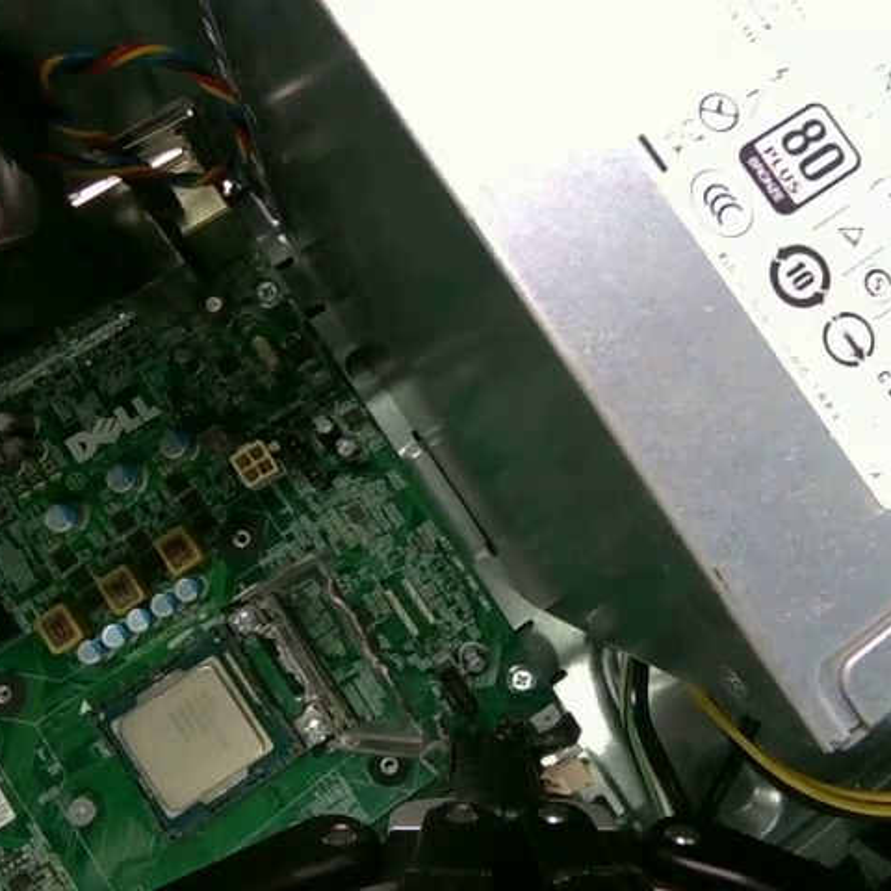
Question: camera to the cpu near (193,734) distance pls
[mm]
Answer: It's 195 mm away.

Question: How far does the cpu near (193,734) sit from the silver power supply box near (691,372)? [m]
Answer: Just about 0.174 m.

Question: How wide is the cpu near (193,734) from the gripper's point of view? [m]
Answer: It's about 0.034 m across.

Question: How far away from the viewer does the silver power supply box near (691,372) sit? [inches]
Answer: Looks like 2.9 in.

